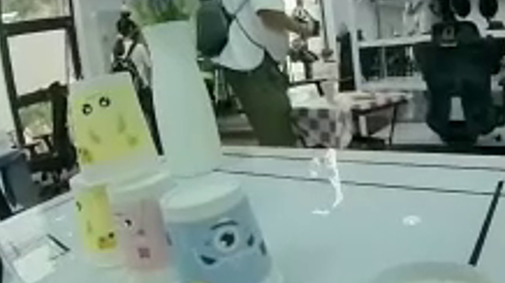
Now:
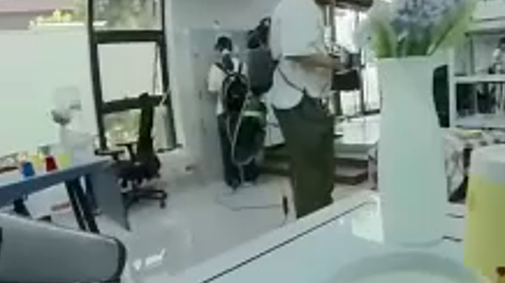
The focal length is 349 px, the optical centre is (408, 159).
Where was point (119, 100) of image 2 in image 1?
[33, 92]
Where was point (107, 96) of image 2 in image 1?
[21, 89]
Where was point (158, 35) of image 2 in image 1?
[67, 22]
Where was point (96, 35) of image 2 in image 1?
[4, 28]
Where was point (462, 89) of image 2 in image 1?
[367, 53]
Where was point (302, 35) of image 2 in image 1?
moved
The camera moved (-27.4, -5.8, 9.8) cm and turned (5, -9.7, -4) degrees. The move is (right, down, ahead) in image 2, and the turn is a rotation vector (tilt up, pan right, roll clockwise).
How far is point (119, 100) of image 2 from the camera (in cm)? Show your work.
Same point in image 1: (33, 92)
Lens distortion: too large to triangulate
Depth by eye ~ 355.9 cm
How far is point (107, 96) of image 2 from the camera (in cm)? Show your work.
Same point in image 1: (21, 89)
Lens distortion: too large to triangulate
Depth by eye ~ 343.2 cm
